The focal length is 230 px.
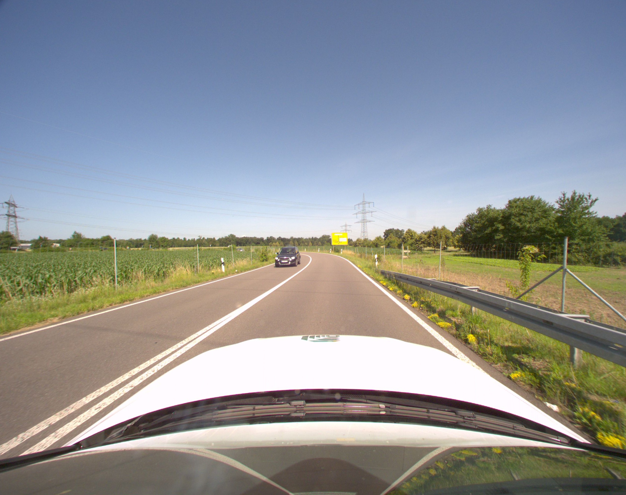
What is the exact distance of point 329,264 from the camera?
66.0 feet

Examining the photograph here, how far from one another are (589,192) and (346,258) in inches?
1188

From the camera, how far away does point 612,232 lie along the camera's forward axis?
27.4 meters

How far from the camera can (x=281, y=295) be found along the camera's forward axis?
736cm

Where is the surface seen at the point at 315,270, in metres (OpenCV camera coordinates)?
(-0.15, 1.57, 15.54)

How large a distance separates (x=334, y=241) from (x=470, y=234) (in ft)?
81.0

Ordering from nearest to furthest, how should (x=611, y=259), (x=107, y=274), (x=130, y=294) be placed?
(x=130, y=294) < (x=107, y=274) < (x=611, y=259)

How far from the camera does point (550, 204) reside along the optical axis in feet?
114

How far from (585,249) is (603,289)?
809 inches

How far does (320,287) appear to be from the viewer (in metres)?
8.91

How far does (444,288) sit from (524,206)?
129ft

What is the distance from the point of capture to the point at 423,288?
659cm

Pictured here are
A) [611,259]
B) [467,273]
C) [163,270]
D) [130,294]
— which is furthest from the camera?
[611,259]

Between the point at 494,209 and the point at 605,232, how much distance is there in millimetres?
12329

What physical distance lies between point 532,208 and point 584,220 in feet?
18.4

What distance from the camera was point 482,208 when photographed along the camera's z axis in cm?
4125

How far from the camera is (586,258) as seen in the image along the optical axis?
2604 centimetres

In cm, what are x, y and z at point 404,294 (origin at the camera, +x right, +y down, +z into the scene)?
(263, 144, 703)

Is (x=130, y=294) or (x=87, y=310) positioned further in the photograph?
(x=130, y=294)

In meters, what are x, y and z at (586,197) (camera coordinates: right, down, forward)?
(32.52, -5.79, 28.29)

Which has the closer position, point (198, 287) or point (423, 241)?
point (198, 287)

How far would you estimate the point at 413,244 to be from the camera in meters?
72.6
